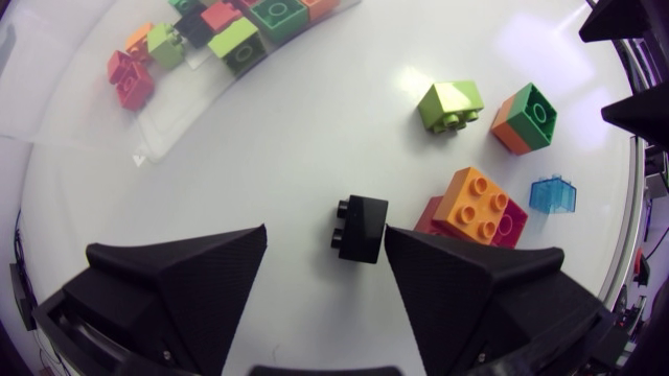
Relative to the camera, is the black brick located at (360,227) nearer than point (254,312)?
yes
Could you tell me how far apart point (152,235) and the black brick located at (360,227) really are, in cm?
16
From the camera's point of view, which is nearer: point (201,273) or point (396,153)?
point (201,273)
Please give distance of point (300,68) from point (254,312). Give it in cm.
17
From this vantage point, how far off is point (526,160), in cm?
14
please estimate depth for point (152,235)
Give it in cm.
15
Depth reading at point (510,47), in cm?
15
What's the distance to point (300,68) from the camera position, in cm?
16
